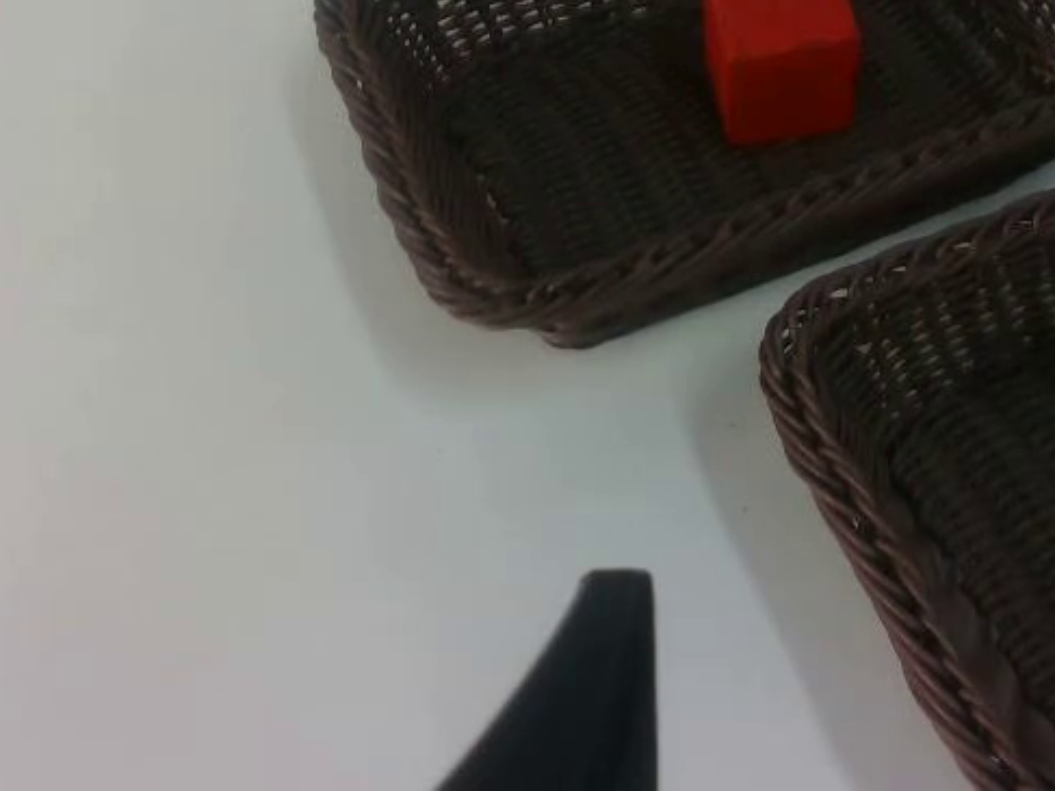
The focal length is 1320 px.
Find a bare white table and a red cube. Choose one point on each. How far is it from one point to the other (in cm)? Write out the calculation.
Bare white table: at (228, 404), depth ≈ 48.1 cm
Red cube: at (783, 44), depth ≈ 47.4 cm
Difference in the image plane ≈ 23.7 cm
Depth difference = 48.1 - 47.4 = 0.7 cm
Straight-line distance = √(difference in the image plane² + depth difference²) = √(23.7² + 0.7²) = 23.7 cm
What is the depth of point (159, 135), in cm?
55.4
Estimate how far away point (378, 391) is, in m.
0.481
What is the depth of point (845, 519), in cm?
38.0
